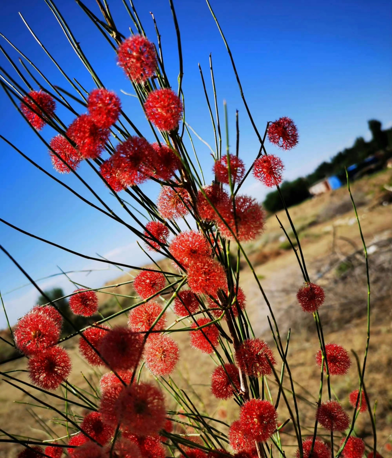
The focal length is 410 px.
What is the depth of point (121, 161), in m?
0.12
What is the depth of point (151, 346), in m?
0.14
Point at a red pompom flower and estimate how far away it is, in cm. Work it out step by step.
Pixel: (137, 58)
Edge pixels: (130, 37), (145, 80)
Apparent size = √((145 - 130)² + (80 - 37)²) = 46 px
Real size ≈ 1.4 cm
Distance from the camera = focal length × real size / apparent size = 410 × 1.4 / 46 = 12.5 cm
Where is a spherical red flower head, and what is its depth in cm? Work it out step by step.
Pixel: (141, 409)
Edge pixels: (130, 384), (153, 433)
Apparent size = √((153 - 130)² + (433 - 384)²) = 54 px
Real size ≈ 1.4 cm
Distance from the camera = focal length × real size / apparent size = 410 × 1.4 / 54 = 10.6 cm
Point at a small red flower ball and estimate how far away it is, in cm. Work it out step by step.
Pixel: (133, 161)
Edge pixels: (126, 186), (140, 137)
Apparent size = √((140 - 126)² + (186 - 137)²) = 51 px
Real size ≈ 1.5 cm
Distance from the camera = focal length × real size / apparent size = 410 × 1.5 / 51 = 12.1 cm
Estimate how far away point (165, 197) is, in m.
0.15
